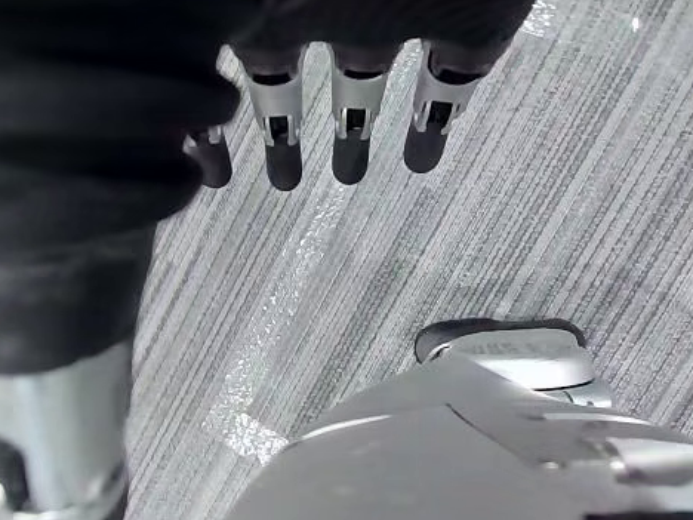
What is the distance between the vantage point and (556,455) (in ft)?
0.483

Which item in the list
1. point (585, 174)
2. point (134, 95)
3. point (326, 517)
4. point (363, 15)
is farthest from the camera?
point (585, 174)

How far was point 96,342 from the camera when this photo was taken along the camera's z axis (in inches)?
2.36

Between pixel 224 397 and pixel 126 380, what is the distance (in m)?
0.605

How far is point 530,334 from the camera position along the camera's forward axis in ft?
1.731

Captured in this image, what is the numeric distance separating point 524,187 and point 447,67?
471 mm

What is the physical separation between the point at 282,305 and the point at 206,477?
0.941 feet

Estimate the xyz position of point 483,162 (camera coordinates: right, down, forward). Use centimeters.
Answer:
(16.3, -11.8, 57.2)

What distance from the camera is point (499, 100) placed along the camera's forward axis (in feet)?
1.871

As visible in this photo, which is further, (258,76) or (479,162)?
(479,162)

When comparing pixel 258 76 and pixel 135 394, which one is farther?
pixel 135 394

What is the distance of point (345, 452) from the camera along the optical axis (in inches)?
5.88

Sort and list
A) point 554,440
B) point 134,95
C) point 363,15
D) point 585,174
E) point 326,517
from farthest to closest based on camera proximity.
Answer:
point 585,174, point 554,440, point 326,517, point 363,15, point 134,95

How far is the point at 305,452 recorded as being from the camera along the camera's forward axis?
0.525 ft

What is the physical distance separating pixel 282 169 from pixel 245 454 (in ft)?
1.830

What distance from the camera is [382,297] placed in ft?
1.934

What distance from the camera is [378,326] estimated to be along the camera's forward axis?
591 mm

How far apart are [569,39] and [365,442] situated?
1.869 ft

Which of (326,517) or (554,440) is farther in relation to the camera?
(554,440)

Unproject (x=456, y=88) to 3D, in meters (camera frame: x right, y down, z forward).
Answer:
(0.033, -0.053, 0.145)

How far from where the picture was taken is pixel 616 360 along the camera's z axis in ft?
1.834

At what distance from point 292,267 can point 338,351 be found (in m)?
0.130

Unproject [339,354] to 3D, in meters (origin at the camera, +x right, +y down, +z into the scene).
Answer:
(-0.010, 0.127, 0.598)
